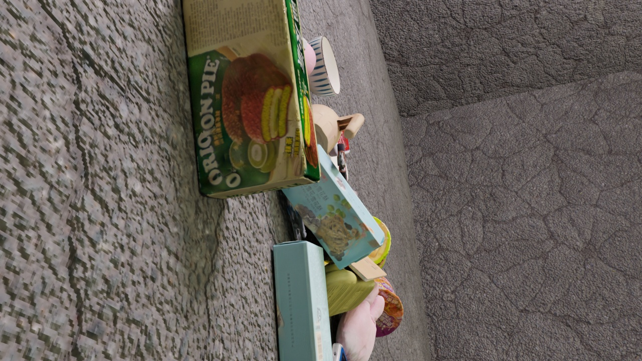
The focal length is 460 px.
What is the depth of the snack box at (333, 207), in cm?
67.4
